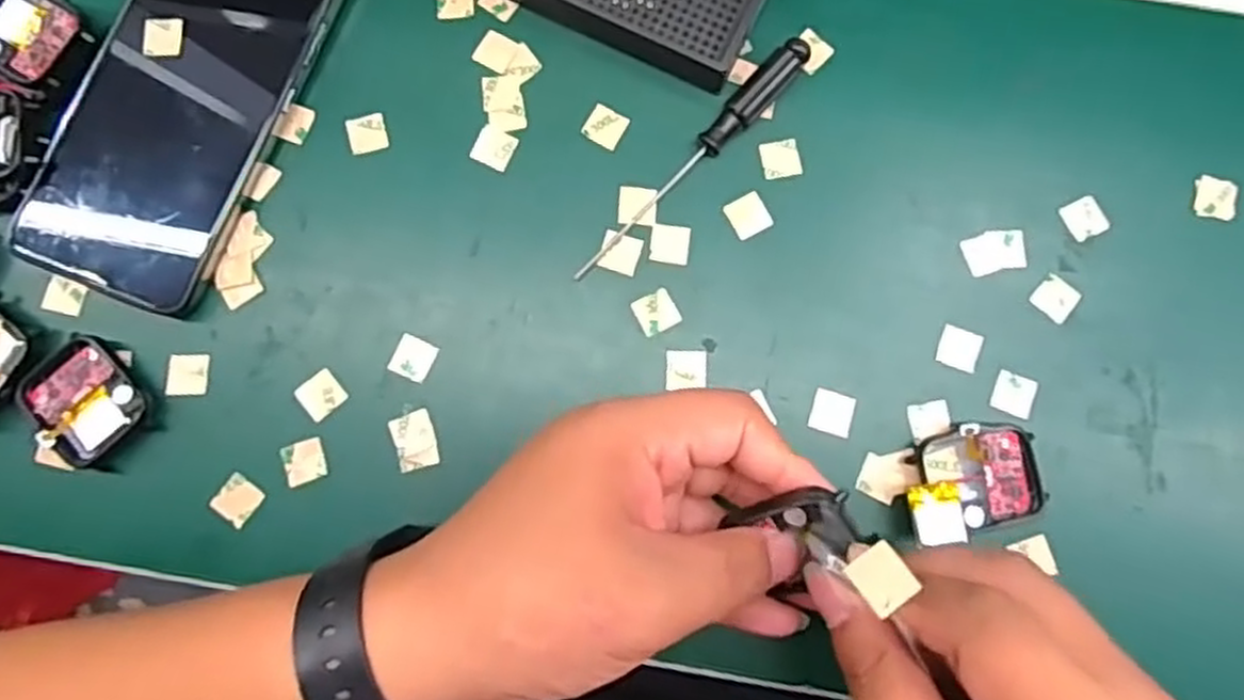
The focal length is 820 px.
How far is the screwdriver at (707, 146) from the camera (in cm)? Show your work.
Opposite edges: (801, 37), (580, 279)
Actual size across the view ≈ 13.3 cm
Size in the image = √((801 - 580)² + (279 - 37)²) = 328 px
Depth = focal length × actual size / size in the image = 820 × 13.3 / 328 = 33.2 cm
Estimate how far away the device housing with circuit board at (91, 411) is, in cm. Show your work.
Opposite edges: (40, 446), (131, 368)
Actual size across the view ≈ 4.6 cm
Size in the image = √((131 - 40)² + (446 - 368)²) = 120 px
Depth = focal length × actual size / size in the image = 820 × 4.6 / 120 = 31.4 cm
